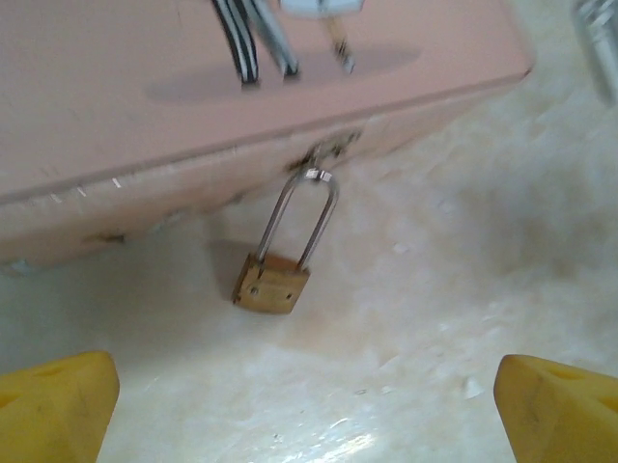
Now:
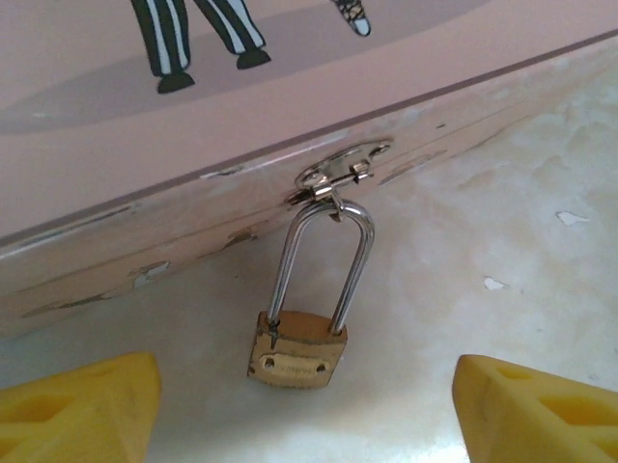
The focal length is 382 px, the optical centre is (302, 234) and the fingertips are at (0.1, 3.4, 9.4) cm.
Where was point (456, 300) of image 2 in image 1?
[376, 258]
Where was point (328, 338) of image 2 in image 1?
[297, 273]
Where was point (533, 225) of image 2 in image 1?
[425, 210]
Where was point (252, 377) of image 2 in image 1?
[237, 304]
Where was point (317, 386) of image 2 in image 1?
[284, 311]
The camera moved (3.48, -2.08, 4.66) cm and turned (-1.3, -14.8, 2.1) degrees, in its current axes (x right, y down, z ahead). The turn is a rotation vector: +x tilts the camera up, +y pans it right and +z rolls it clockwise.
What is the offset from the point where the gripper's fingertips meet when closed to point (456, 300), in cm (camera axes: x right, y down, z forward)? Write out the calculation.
Match in image 1: (376, 258)
Lens distortion: small
Without the rotation = (376, 258) rotated by (1.3, 14.8, -2.1) degrees = (487, 246)
Parallax in y = 246 - 300 = -54 px
Pixels from centre = 246 - 234 = 12 px
Depth = (focal length × move down - pixels from centre × move ahead) / parallax = (382 × (-2.08) - 12 × 4.66) / (-54) = (-794.56 - 55.92) / (-54) = -850.48 / (-54) = 15.7 cm
Right of the camera = (x - centre x) × depth / focal length = (456 - 302) × 15.7 / 382 = 6.3 cm
Down from the camera = (y - centre y) × depth / focal length = (300 - 234) × 15.7 / 382 = 2.7 cm
From the fingertips = (right, down, depth) - fingertips = (6.3, 2.7, 15.7) - (0.1, 3.4, 9.4) = (6.2, -0.7, 6.3) cm
Between the fingers? no
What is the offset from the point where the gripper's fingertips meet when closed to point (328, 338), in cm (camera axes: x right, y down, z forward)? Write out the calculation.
Match in image 1: (297, 273)
Lens distortion: small
Without the rotation = (297, 273) rotated by (1.3, 14.8, -2.1) degrees = (399, 264)
Parallax in y = 264 - 338 = -74 px
Pixels from centre = 264 - 234 = 30 px
Depth = (focal length × move down - pixels from centre × move ahead) / parallax = (382 × (-2.08) - 30 × 4.66) / (-74) = (-794.56 - 139.8) / (-74) = -934.36 / (-74) = 12.6 cm
Right of the camera = (x - centre x) × depth / focal length = (328 - 302) × 12.6 / 382 = 0.9 cm
Down from the camera = (y - centre y) × depth / focal length = (338 - 234) × 12.6 / 382 = 3.4 cm
From the fingertips = (right, down, depth) - fingertips = (0.9, 3.4, 12.6) - (0.1, 3.4, 9.4) = (0.8, 0.0, 3.2) cm
Between the fingers? no
